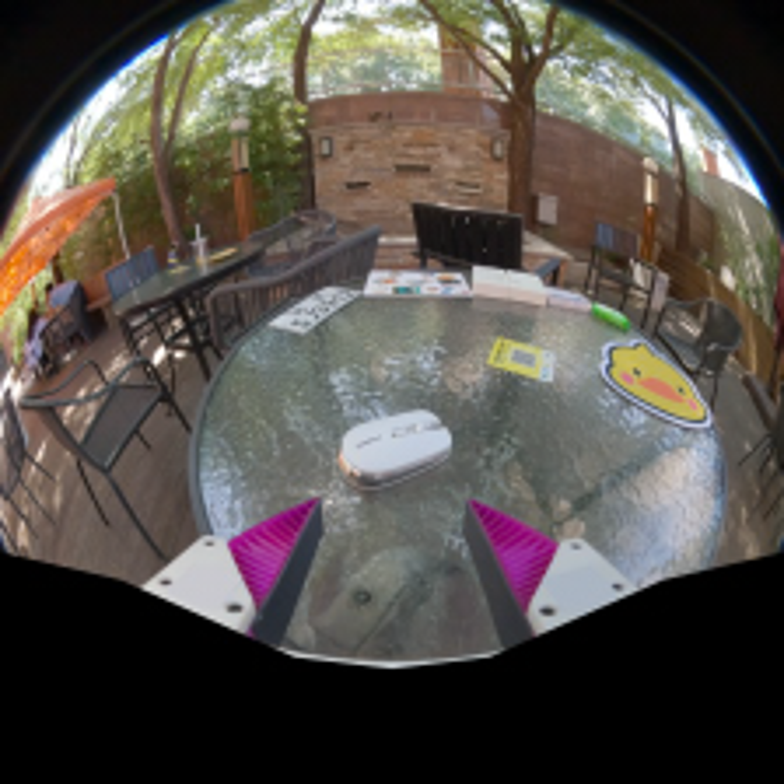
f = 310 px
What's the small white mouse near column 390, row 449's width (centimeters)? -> Roughly 5.5 centimeters.
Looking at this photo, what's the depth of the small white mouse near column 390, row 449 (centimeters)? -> Roughly 24.2 centimeters.
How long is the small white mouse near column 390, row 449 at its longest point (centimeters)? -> Roughly 9.4 centimeters.
